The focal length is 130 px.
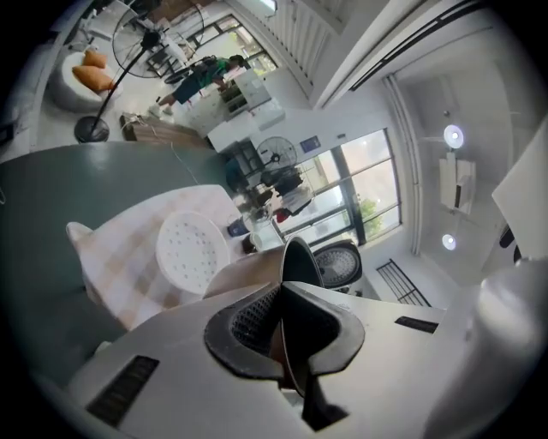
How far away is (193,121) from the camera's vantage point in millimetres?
2142

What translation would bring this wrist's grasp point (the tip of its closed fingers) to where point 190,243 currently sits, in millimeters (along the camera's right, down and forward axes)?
(-261, 17, 218)

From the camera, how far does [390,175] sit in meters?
3.292

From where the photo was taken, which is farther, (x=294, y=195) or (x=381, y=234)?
(x=381, y=234)

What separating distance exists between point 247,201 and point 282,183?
88.5cm

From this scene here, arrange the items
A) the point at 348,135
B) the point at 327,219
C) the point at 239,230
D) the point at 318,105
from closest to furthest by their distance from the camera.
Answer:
the point at 239,230
the point at 318,105
the point at 348,135
the point at 327,219

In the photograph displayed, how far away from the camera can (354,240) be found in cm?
424.1

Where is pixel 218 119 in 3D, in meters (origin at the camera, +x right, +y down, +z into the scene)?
(-1.257, -2.075, 2.191)

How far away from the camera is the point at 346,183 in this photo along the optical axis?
342.4cm

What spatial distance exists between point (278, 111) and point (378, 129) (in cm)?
275.4

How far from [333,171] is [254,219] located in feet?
8.150

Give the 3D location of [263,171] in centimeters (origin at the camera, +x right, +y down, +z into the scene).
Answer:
(-36.8, -113.1, 297.2)

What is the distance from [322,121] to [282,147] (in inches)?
46.98

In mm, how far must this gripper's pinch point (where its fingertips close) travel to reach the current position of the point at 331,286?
602

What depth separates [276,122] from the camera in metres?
2.561

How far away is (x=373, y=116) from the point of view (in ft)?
8.042

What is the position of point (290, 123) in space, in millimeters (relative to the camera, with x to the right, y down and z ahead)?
(277, -2226, 2622)

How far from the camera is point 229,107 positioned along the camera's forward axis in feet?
6.906

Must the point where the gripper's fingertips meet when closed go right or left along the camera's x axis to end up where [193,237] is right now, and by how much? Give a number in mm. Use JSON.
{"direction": "left", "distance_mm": 258}

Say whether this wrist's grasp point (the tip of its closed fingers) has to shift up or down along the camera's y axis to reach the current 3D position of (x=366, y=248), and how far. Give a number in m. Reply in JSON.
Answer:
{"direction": "down", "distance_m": 1.005}

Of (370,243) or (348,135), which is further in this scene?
(370,243)

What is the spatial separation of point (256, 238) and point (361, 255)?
486.2 cm

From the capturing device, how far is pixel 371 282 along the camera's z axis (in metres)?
3.918

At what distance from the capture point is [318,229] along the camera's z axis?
13.367 ft

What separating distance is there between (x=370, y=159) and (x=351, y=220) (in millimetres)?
1966

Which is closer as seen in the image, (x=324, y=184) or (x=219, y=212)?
(x=219, y=212)

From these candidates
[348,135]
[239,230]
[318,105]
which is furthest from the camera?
[348,135]
